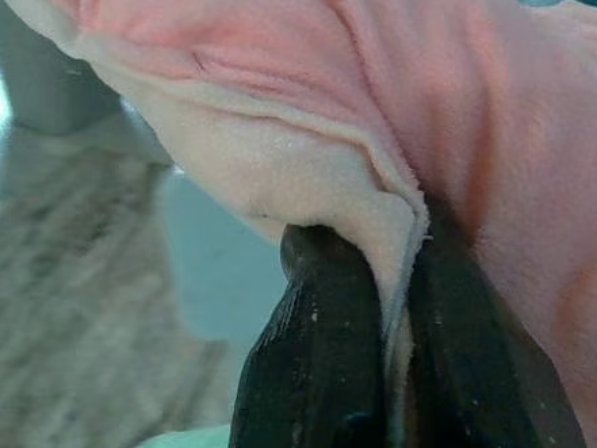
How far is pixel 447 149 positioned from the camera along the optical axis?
3.66 inches

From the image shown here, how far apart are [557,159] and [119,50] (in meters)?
0.085

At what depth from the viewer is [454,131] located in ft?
0.306

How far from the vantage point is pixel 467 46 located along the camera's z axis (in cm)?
9.9

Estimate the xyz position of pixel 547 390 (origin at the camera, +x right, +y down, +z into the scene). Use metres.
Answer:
(0.028, 0.019, 0.060)

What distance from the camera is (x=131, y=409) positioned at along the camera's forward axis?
3.459ft

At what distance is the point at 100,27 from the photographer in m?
0.117

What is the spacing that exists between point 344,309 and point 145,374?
1127mm

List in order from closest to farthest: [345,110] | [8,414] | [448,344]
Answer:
[448,344], [345,110], [8,414]

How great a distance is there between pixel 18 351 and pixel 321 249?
121.0 centimetres

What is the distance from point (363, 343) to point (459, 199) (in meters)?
0.039

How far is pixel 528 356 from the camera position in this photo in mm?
62

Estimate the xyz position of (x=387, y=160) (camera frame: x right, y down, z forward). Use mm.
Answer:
(13, -9, 79)

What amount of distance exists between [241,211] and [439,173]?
0.112ft

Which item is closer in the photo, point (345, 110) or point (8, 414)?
point (345, 110)

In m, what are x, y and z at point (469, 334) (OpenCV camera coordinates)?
(0.019, 0.013, 0.062)

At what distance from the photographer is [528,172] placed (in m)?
0.088

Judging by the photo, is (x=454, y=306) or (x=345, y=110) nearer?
(x=454, y=306)

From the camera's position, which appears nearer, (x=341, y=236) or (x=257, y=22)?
(x=341, y=236)

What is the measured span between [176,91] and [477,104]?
54 millimetres

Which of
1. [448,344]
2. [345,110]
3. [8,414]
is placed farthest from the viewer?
[8,414]

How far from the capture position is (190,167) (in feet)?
0.334

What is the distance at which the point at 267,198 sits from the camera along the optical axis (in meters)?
0.085
